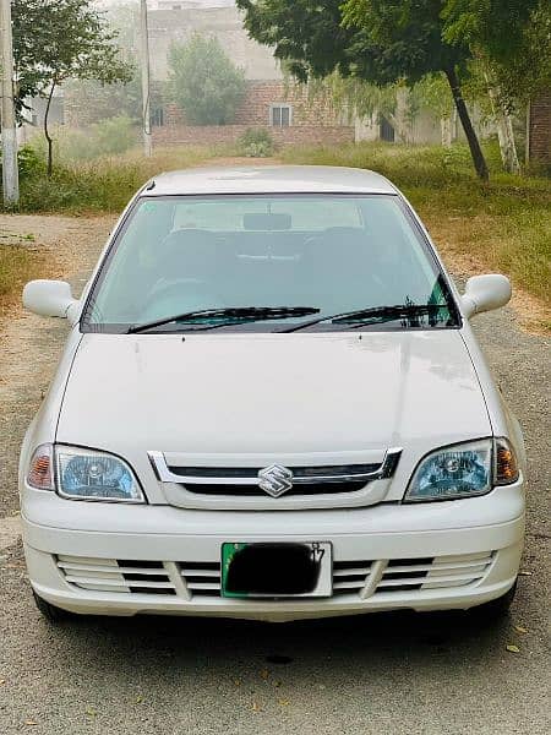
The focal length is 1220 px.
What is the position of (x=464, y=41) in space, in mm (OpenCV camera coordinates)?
(2976, -5133, 19141)

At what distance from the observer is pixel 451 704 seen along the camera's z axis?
3.55 metres

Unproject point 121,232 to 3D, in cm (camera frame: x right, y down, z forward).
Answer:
(-65, -57, 516)

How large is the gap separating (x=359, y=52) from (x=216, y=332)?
24738 mm

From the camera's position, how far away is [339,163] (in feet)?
134

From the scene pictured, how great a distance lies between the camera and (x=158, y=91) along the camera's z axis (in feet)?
242

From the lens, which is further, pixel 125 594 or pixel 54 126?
pixel 54 126

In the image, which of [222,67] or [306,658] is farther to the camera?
[222,67]

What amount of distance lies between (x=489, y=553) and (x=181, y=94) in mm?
69841

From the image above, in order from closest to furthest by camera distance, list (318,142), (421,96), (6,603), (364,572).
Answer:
(364,572) → (6,603) → (421,96) → (318,142)

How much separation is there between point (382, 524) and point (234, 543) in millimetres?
425

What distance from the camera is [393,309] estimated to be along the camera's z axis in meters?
4.63

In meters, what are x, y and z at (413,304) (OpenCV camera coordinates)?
(0.53, -0.24, 4.68)

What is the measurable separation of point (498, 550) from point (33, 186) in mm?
20998

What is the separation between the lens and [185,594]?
3.53 meters

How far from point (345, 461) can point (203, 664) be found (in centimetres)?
85

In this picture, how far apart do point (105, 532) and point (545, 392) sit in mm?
4731

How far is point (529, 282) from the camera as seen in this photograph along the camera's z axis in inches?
484

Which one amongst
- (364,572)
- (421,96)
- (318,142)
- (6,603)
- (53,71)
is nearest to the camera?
(364,572)

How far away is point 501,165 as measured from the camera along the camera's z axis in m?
37.0

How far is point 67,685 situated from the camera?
3717 millimetres

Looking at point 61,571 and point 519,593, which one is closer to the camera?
point 61,571

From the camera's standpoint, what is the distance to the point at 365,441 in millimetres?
3572
